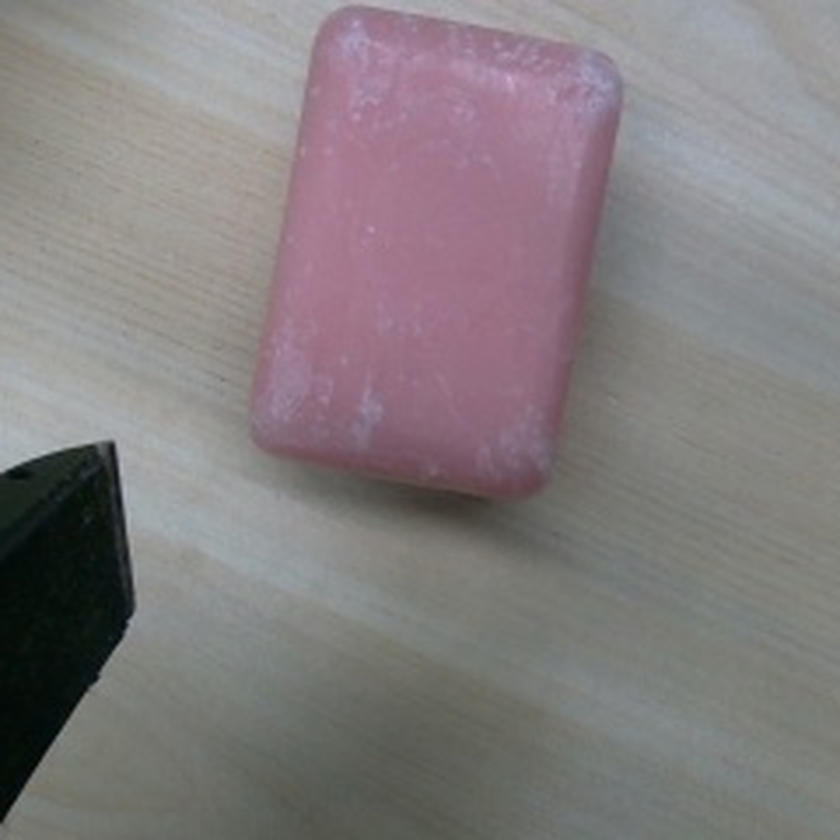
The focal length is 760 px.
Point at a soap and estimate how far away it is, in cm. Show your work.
Pixel: (442, 246)
Edges: (284, 225), (587, 280)
Size in pixels = √((587 − 284)² + (280 − 225)²) = 308 px
Physical size ≈ 5.1 cm
Depth = focal length × physical size / size in pixels = 760 × 5.1 / 308 = 12.6 cm
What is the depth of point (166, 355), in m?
0.15
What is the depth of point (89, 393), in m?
0.15
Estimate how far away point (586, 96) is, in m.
0.12
